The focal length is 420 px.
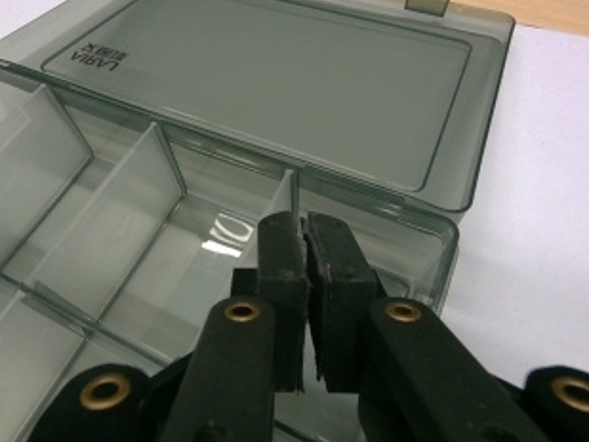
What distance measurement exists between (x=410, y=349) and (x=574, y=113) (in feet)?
0.565

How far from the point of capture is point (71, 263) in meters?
0.116

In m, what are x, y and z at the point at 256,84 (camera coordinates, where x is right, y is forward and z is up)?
(-0.018, 0.191, 0.063)

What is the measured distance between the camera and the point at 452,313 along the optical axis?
14.3 cm

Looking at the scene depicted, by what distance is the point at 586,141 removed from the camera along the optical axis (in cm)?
17.7

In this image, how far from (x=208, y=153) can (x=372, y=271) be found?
0.252 ft

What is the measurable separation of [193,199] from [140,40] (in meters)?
0.101

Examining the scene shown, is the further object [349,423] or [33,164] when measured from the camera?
[33,164]

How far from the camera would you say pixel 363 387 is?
0.252 feet

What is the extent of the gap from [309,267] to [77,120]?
12.2cm

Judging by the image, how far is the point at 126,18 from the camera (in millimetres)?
215

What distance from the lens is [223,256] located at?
0.153 meters

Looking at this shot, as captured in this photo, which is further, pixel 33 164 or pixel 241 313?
pixel 33 164

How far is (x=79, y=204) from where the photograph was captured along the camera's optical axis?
165mm

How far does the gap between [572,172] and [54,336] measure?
0.643 feet

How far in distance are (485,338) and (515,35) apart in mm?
154

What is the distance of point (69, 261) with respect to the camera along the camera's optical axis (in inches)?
4.53

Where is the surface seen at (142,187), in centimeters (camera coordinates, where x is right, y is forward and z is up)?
(-5.2, 13.6, 1.1)

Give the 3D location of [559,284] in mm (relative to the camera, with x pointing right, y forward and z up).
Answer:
(90, 148, -22)

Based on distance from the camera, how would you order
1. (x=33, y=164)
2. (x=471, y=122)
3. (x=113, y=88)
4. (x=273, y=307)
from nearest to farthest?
(x=273, y=307)
(x=33, y=164)
(x=471, y=122)
(x=113, y=88)

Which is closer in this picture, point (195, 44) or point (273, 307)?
point (273, 307)

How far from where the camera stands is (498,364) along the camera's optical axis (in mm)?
134

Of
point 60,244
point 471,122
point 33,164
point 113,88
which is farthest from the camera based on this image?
point 113,88
